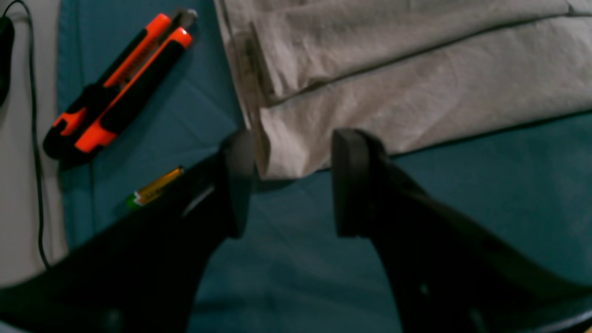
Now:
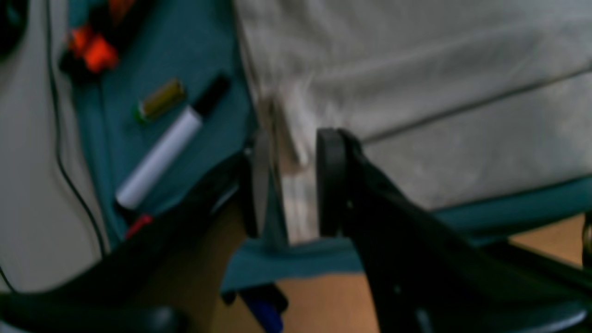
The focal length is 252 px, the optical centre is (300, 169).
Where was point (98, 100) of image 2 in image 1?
[88, 180]
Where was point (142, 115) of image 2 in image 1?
[137, 205]
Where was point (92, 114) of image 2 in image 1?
[80, 195]
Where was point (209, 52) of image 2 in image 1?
[214, 136]
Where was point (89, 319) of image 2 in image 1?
on the gripper
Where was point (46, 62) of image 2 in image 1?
[32, 133]
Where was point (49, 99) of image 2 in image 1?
[32, 175]
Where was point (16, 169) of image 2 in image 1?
out of view
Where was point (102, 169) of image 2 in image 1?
hidden
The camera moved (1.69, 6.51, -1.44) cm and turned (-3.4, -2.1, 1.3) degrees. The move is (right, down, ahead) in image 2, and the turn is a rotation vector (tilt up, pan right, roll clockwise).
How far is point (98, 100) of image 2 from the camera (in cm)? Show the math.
Same point in image 1: (88, 180)
Lens distortion: small
Without the rotation = (88, 180) rotated by (3.4, 2.1, -1.3) degrees = (104, 169)
Shift in y = 169 - 100 = 69 px
Pixels from centre = 169 - 169 = 0 px
Depth = (focal length · move down - pixels from centre · move ahead) / shift = (252 · 6.51 - 0 · (-1.44)) / 69 = (1640.52 - 0) / 69 = 1640.52 / 69 = 23.8 cm
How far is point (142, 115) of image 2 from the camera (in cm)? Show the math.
Same point in image 1: (137, 205)
Lens distortion: small
Without the rotation = (137, 205) rotated by (3.4, 2.1, -1.3) degrees = (152, 193)
Shift in y = 193 - 115 = 78 px
Pixels from centre = 193 - 169 = 24 px
Depth = (focal length · move down - pixels from centre · move ahead) / shift = (252 · 6.51 - 24 · (-1.44)) / 78 = (1640.52 - (-34.56)) / 78 = 1675.08 / 78 = 21.5 cm
